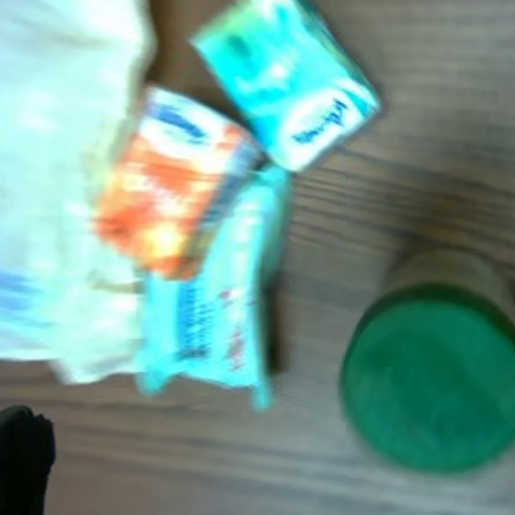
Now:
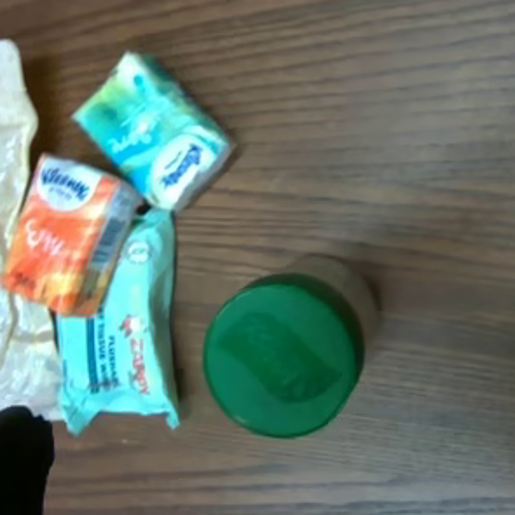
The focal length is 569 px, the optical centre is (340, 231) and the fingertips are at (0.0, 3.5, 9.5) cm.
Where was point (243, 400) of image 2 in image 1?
[384, 424]
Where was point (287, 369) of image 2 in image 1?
[444, 400]
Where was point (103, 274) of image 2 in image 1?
[207, 235]
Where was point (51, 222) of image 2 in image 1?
[159, 169]
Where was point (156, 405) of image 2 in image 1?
[245, 381]
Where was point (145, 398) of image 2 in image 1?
[236, 374]
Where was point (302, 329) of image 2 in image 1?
[473, 360]
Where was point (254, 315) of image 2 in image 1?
[414, 334]
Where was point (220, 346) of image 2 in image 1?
[366, 363]
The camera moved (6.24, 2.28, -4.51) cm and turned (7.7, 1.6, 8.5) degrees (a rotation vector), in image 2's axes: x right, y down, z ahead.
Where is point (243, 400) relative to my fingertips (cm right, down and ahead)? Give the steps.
Same point in image 1: (384, 424)
Lens distortion: small
With the camera's turn undone = (384, 424) rotated by (-7.7, -1.6, -8.5) degrees = (406, 505)
Parallax in x = 406 - 243 = 163 px
Pixels from centre = 406 - 340 = 66 px
Depth = (focal length · move right - pixels from centre · move ahead) / parallax = (569 · 6.24 - 66 · (-4.51)) / 163 = (3550.56 - (-297.66)) / 163 = 3848.22 / 163 = 23.6 cm
Right of the camera = (x - centre x) · depth / focal length = (243 - 340) · 23.6 / 569 = -4.0 cm
Down from the camera = (y - centre y) · depth / focal length = (400 - 231) · 23.6 / 569 = 7.0 cm
From the fingertips = (right, down, depth) - fingertips = (-4.0, 7.0, 23.6) - (0.0, 3.5, 9.5) = (-4.0, 3.5, 14.1) cm
Would closing now pinch that exact spot? no
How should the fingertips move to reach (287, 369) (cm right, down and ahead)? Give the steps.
Same point in image 1: (444, 400)
Lens distortion: small
With the camera's turn undone = (444, 400) rotated by (-7.7, -1.6, -8.5) degrees = (463, 468)
Parallax in x = 463 - 287 = 176 px
Pixels from centre = 463 - 340 = 123 px
Depth = (focal length · move right - pixels from centre · move ahead) / parallax = (569 · 6.24 - 123 · (-4.51)) / 176 = (3550.56 - (-554.73)) / 176 = 4105.29 / 176 = 23.3 cm
Right of the camera = (x - centre x) · depth / focal length = (287 - 340) · 23.3 / 569 = -2.2 cm
Down from the camera = (y - centre y) · depth / focal length = (369 - 231) · 23.3 / 569 = 5.7 cm
From the fingertips = (right, down, depth) - fingertips = (-2.2, 5.7, 23.3) - (0.0, 3.5, 9.5) = (-2.2, 2.2, 13.8) cm
Would closing now pinch that exact spot? no
